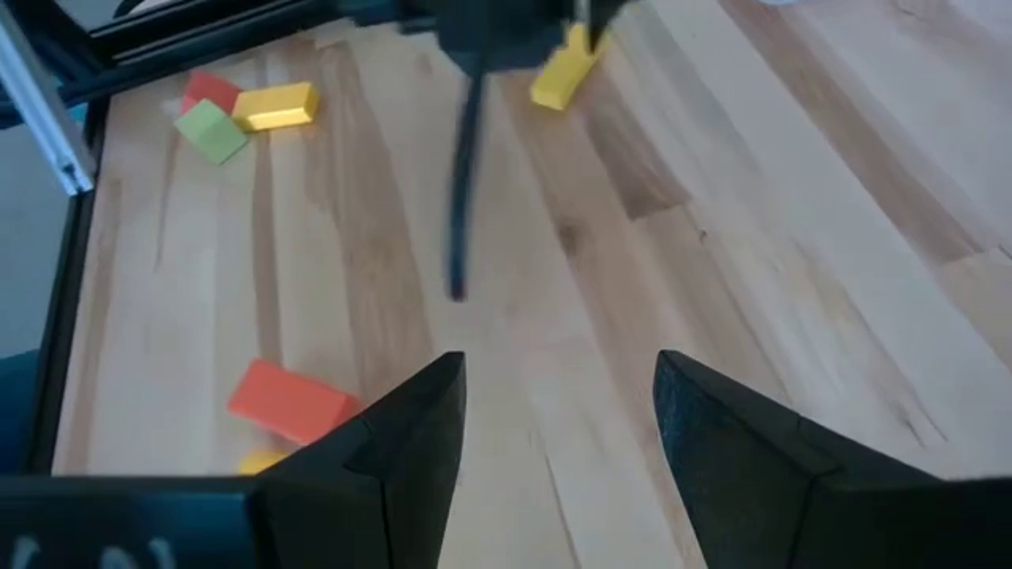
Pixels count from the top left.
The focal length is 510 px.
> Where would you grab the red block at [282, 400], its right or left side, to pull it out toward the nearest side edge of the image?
Left
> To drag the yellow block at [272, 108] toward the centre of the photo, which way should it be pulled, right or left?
Right
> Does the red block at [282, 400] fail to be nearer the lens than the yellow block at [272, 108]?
No
